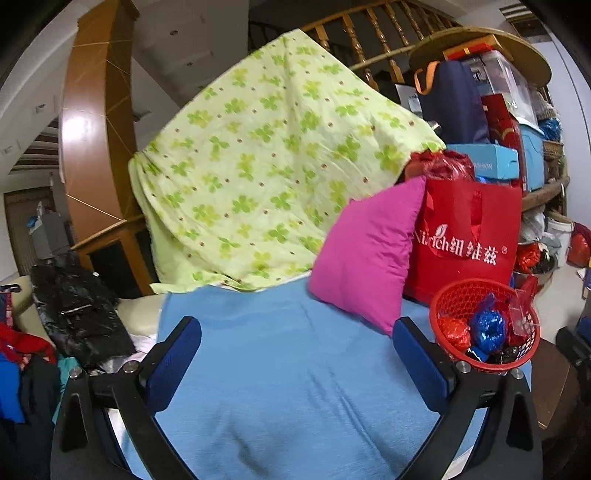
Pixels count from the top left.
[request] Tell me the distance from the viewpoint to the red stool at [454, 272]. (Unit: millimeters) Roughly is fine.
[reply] Red stool not found
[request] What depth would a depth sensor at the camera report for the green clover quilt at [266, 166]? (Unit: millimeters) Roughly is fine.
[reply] Around 1091mm
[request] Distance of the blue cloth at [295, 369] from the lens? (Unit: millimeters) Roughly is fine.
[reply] Around 465mm
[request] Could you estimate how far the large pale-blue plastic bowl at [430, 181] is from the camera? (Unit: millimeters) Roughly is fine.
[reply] Not found
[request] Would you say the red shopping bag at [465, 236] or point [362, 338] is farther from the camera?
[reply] Point [362, 338]
